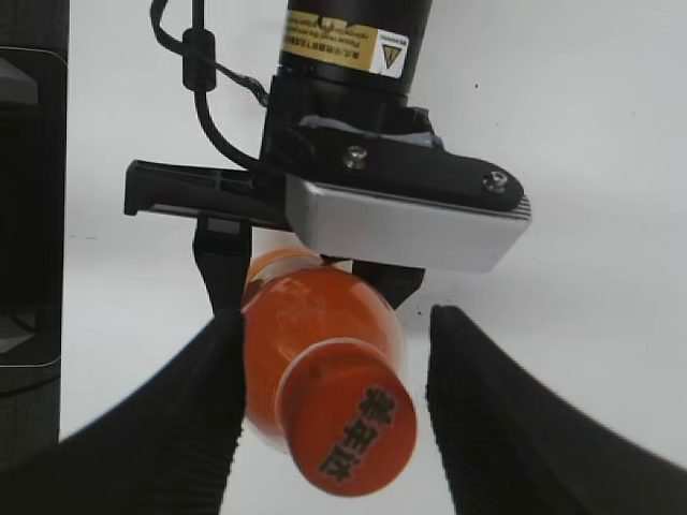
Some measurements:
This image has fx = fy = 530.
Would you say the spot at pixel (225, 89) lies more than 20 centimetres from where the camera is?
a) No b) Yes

b) Yes

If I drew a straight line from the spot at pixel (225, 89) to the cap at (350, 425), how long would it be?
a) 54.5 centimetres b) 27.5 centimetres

b) 27.5 centimetres

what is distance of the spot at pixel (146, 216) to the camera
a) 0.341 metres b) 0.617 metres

a) 0.341 metres

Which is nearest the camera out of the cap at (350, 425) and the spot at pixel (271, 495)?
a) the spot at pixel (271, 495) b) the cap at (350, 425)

b) the cap at (350, 425)

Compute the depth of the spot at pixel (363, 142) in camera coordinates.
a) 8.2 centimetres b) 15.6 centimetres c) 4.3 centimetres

b) 15.6 centimetres

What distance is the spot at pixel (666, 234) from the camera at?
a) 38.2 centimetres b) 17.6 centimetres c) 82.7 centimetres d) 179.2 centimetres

a) 38.2 centimetres

